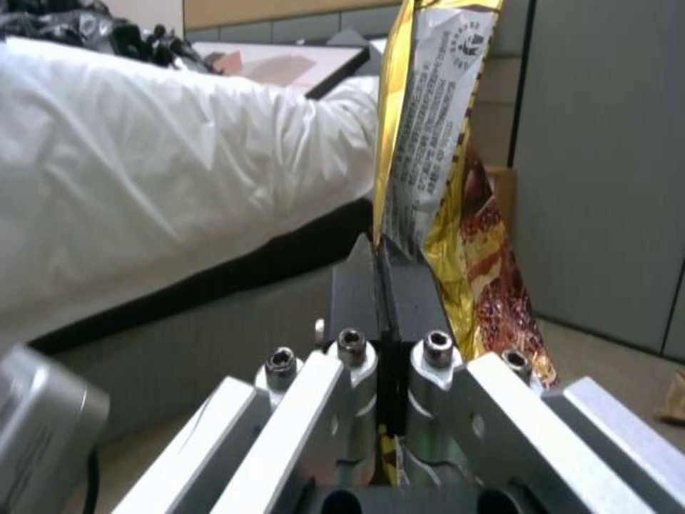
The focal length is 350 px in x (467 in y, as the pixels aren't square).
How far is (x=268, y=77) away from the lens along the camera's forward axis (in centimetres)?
116.3

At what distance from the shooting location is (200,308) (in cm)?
75.0

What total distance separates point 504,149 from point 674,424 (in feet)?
2.629

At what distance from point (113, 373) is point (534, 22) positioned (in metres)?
1.459

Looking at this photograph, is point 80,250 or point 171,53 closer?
point 80,250

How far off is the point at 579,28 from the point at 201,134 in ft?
4.021

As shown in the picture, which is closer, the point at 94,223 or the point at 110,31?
the point at 94,223

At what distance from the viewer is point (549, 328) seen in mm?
1266

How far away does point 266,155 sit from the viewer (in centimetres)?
77.8

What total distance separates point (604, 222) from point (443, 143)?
1367mm

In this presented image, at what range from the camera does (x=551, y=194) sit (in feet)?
4.112

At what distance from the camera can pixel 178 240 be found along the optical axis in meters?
0.637

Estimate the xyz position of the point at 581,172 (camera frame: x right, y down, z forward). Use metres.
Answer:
(0.835, -0.219, 1.194)

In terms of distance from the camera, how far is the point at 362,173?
100.2 centimetres

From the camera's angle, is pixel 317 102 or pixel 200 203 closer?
pixel 200 203

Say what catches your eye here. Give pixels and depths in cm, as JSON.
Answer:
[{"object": "yellow snack wrapper", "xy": [435, 170], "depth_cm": 12.8}]

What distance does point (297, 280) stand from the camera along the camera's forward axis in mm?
929

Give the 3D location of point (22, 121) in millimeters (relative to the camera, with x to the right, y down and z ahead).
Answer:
(-395, -124, 425)
